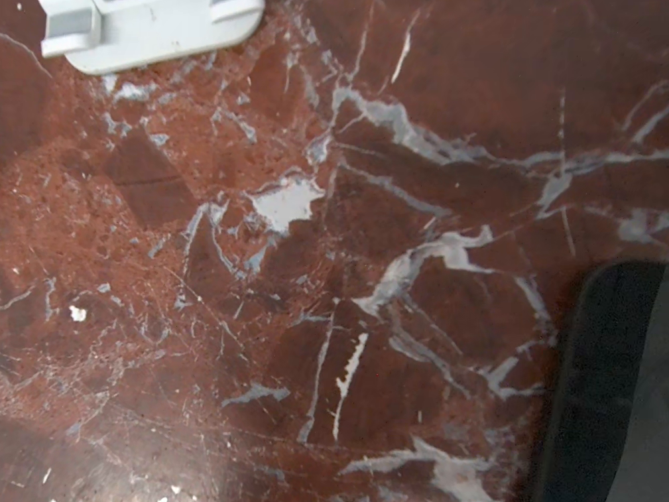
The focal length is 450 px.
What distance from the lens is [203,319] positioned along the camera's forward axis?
0.453 ft

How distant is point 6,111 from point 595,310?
0.630 ft

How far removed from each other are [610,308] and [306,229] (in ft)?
0.275

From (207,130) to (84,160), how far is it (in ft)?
0.143

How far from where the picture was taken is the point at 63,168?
0.142m

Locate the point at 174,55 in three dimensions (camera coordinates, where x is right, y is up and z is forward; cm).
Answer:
(-5.0, 5.6, 13.9)

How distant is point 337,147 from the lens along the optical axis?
0.144m

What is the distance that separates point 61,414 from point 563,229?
0.166m

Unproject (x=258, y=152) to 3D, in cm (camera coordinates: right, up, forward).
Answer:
(-2.5, 2.8, 14.3)

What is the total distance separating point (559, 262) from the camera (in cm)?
14.2

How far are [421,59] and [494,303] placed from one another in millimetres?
70

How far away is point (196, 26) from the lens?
13.7 cm

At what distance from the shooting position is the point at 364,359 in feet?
0.453

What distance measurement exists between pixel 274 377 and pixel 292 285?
0.028m

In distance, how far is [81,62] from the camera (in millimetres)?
136

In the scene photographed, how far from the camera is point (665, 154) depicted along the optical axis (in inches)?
5.71

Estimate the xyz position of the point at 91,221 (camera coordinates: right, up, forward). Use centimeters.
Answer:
(-8.2, 0.9, 14.1)

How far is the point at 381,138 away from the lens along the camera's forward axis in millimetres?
144
